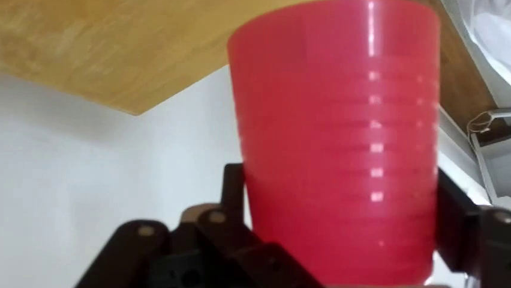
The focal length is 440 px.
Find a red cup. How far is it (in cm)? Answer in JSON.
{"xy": [335, 58], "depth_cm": 12.0}
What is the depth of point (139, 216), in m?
0.453
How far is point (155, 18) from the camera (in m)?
0.257
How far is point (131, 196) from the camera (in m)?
0.450
